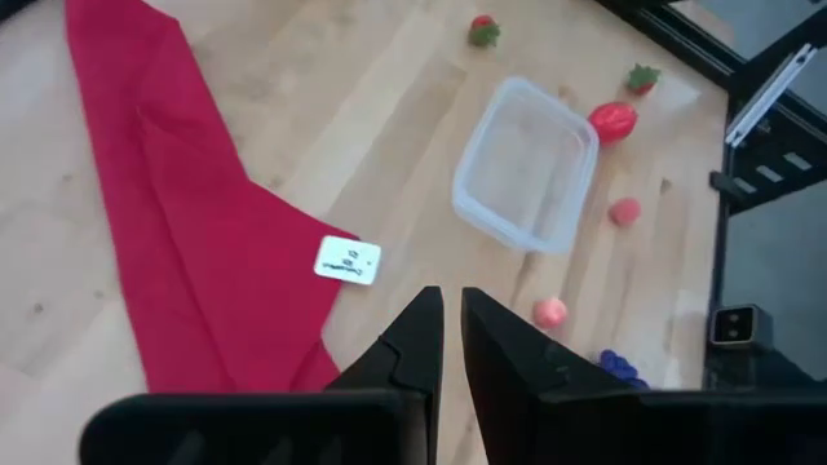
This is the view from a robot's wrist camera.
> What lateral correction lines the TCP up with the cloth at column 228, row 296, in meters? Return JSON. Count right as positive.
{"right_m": -0.151}
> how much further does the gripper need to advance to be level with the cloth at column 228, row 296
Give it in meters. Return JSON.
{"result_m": 0.178}
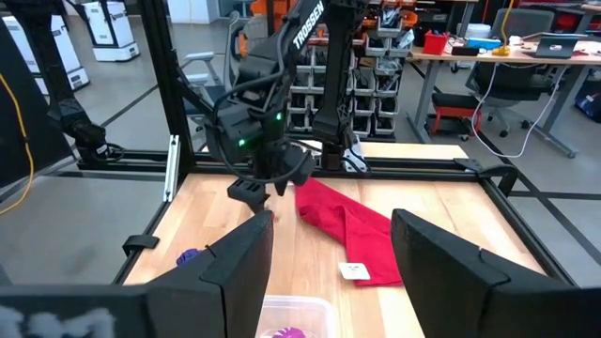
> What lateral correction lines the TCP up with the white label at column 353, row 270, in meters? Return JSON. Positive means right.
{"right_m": 0.076}
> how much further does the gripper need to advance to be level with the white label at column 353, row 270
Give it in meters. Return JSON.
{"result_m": 0.322}
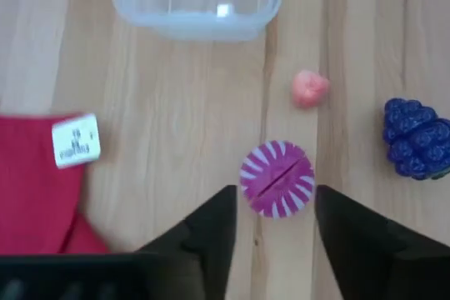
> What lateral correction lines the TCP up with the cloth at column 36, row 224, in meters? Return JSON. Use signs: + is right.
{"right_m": -0.184}
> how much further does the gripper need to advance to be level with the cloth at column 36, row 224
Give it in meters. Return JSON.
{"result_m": 0.084}
